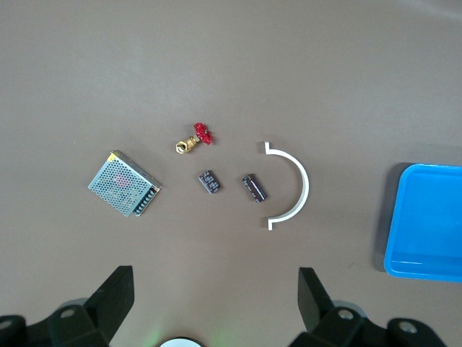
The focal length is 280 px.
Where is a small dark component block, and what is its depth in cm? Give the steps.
Pixel: (250, 182)
Opposite edges: (247, 176), (261, 200)
Apparent size = sqrt((261 - 247)**2 + (200 - 176)**2) = 28 px
True size ~ 6.2 cm
Depth = focal length * true size / apparent size = 280 * 6.2 / 28 = 62.0 cm
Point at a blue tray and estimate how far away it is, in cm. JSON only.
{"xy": [424, 247], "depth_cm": 65.4}
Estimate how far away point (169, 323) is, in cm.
71.5
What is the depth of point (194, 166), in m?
0.63
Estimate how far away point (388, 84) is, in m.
0.59
